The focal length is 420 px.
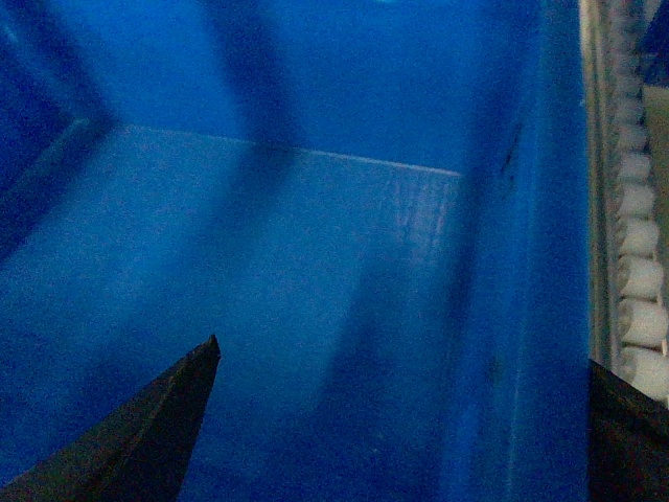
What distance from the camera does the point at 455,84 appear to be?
240 mm

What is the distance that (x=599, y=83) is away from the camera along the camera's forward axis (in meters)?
0.404

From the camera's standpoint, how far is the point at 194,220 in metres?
0.316

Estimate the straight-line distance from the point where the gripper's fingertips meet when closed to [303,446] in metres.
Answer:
0.149

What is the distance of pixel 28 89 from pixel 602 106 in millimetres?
500

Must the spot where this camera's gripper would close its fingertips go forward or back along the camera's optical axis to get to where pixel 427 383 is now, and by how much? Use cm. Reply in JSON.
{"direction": "forward", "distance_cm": 13.7}

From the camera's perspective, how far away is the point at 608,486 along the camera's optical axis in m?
0.079

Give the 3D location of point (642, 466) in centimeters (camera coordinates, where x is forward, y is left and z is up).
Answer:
(7.2, -5.2, -3.6)

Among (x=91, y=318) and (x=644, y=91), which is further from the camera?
(x=644, y=91)

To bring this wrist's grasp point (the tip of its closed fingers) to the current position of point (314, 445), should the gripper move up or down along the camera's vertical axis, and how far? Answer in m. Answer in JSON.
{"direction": "down", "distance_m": 0.077}

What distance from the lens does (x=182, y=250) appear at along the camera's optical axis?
0.304m

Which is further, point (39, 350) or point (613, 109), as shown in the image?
point (613, 109)

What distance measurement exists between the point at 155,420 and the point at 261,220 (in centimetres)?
24.0

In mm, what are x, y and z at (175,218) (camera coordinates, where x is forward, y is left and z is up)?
(319, 128, 32)

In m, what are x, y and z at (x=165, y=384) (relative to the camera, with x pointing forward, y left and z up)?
(0.083, 0.035, -0.025)

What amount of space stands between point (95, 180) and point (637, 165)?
1.470 feet

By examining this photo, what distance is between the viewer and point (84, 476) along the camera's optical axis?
6.4 centimetres

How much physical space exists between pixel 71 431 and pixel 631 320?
35.8cm

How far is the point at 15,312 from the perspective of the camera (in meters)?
0.294

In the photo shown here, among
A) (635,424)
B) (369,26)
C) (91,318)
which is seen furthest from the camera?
(91,318)

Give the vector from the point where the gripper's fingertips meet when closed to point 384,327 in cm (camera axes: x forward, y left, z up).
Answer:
(15.6, -1.7, -1.9)

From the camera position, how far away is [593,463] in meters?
0.083

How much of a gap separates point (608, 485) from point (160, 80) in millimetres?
351

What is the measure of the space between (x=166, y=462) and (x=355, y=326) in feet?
0.605

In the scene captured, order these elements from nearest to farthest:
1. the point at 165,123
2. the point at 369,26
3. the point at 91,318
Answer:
the point at 369,26, the point at 91,318, the point at 165,123

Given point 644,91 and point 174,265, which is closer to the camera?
point 174,265

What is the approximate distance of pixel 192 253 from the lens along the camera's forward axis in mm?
302
